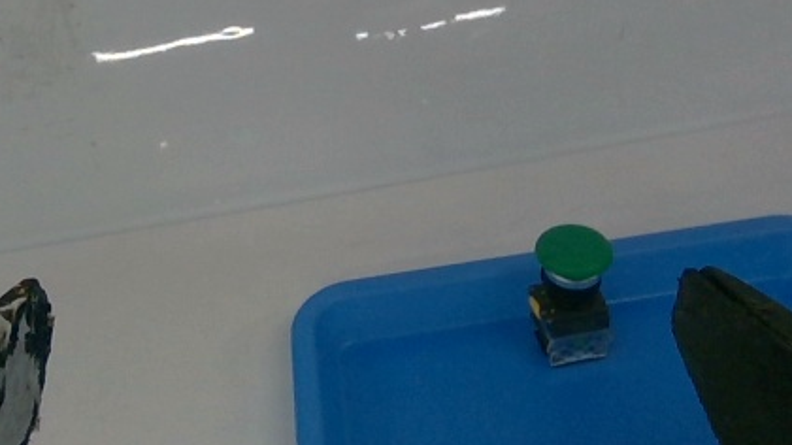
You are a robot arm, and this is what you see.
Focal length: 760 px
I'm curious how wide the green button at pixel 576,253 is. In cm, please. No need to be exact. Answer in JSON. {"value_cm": 4}
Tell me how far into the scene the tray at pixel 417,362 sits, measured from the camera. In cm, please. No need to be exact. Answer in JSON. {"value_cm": 44}
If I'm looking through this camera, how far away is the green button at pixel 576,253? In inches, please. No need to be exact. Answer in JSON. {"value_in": 15}
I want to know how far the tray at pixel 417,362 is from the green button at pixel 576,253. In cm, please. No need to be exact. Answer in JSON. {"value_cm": 11}
